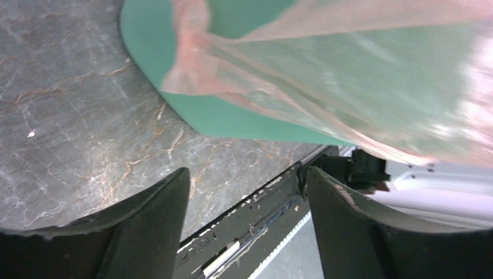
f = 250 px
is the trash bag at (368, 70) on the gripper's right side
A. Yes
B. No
A
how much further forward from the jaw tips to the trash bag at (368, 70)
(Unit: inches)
0.4 in
